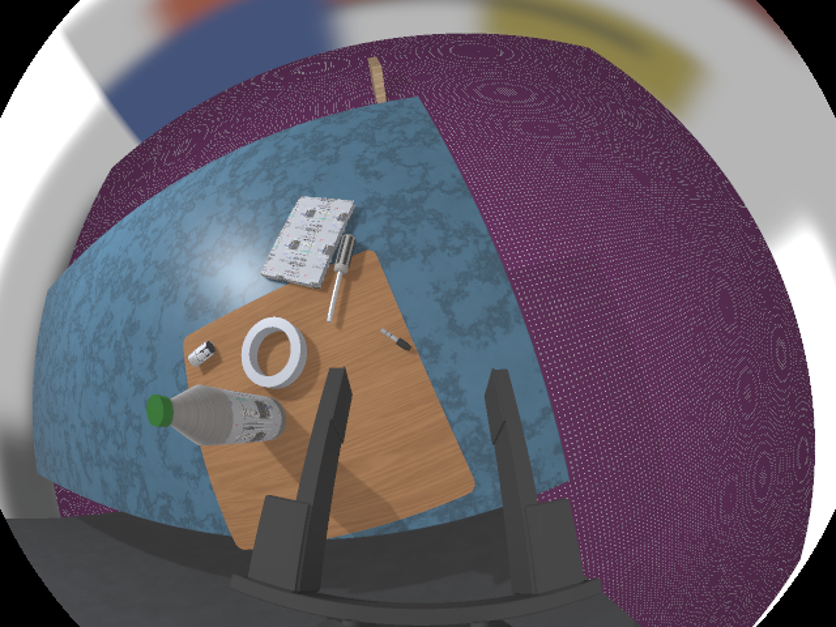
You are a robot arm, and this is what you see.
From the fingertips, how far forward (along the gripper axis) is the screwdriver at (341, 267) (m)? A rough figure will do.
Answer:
0.29 m.
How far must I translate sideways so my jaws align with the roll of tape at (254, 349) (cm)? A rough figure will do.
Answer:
Left 26 cm.
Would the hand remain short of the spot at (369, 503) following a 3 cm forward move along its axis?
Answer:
No.
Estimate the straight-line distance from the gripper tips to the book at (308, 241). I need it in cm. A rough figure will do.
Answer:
41 cm.
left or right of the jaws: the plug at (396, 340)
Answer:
Left.
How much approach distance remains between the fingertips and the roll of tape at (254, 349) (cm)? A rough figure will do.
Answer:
19 cm.
